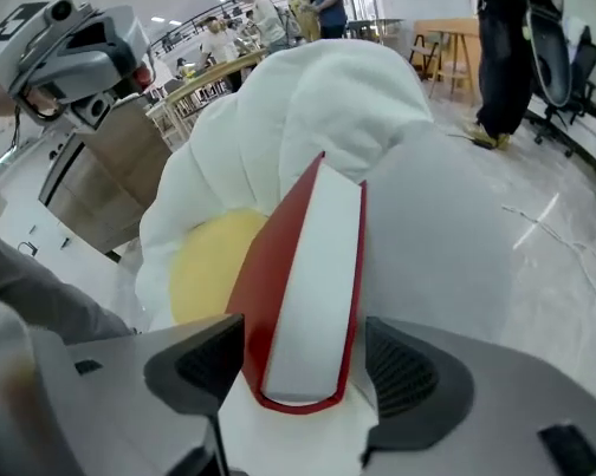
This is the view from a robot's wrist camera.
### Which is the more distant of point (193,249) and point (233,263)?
Point (193,249).

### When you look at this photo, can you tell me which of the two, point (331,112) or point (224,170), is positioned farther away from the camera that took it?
Point (224,170).

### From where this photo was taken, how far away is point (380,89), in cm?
14.3 cm.

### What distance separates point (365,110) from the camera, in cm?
15.3 cm.

